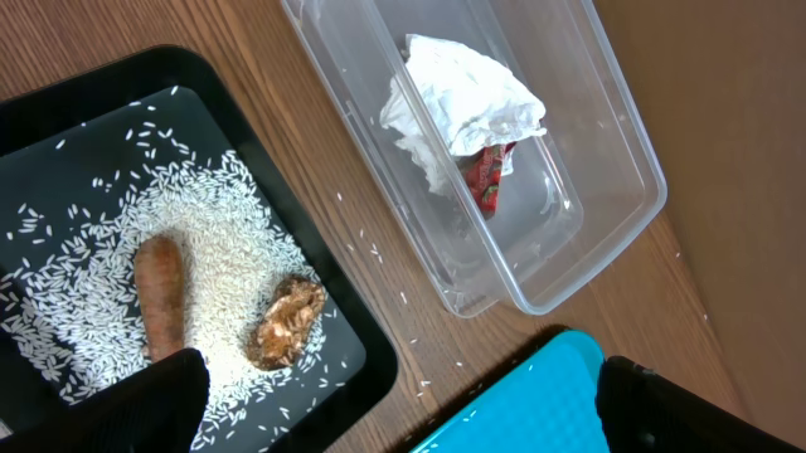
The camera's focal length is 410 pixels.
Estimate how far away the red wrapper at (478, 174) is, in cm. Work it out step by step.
True size ≈ 2.7 cm
Edges: (467, 171), (498, 180)
Size in pixels = √((498 - 467)² + (180 - 171)²) = 32 px
Depth = focal length · true size / size in pixels = 410 · 2.7 / 32 = 34.6 cm
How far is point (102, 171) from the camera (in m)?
0.258
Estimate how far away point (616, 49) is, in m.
0.457
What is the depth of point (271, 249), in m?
0.297
